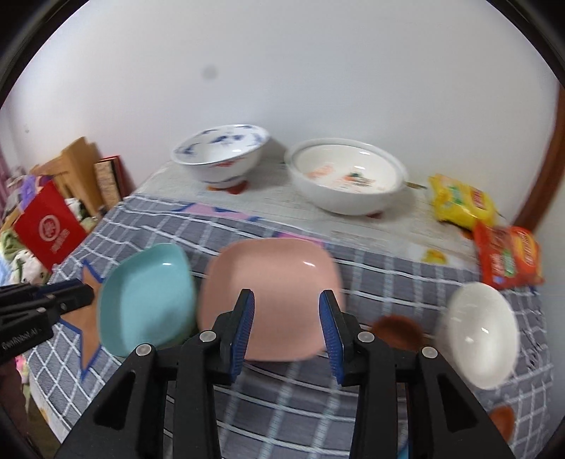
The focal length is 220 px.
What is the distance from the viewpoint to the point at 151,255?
0.252 meters

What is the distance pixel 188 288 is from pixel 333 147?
352 millimetres

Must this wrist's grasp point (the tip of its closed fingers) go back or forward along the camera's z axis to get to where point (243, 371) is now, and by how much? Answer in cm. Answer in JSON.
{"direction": "forward", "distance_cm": 4.2}

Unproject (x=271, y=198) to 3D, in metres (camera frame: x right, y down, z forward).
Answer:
(-0.027, -0.072, 0.367)

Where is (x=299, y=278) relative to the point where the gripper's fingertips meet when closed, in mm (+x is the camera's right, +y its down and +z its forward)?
(13, 8, 121)

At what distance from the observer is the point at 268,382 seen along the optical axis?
0.540 ft

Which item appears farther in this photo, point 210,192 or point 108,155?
point 108,155

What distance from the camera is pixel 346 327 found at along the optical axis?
3.23 inches

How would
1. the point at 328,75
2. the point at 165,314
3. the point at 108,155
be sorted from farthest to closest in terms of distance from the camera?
1. the point at 108,155
2. the point at 328,75
3. the point at 165,314

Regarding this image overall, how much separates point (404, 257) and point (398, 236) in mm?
46

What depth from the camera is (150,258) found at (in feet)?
0.826

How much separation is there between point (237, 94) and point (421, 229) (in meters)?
0.443

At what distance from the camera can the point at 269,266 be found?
260mm

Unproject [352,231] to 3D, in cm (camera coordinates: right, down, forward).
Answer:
(9.2, -1.3, 29.9)

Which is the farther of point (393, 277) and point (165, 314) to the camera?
point (393, 277)

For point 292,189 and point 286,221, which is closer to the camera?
point 286,221

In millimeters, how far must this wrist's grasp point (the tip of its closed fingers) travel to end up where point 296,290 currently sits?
115

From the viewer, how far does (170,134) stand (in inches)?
18.64

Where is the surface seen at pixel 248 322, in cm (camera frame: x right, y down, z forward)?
(-1.8, 3.7, 9.4)

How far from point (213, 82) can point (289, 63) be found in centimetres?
17.2

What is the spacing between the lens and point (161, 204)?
361 millimetres

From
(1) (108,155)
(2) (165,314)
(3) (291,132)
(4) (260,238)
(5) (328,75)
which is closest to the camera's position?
(2) (165,314)

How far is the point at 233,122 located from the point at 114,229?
33.7 cm

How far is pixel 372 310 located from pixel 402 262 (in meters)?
0.085

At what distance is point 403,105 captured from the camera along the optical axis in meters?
0.310

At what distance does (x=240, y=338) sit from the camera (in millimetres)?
79

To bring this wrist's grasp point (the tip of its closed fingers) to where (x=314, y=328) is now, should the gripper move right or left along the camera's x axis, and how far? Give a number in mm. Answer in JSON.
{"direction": "right", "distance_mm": 27}
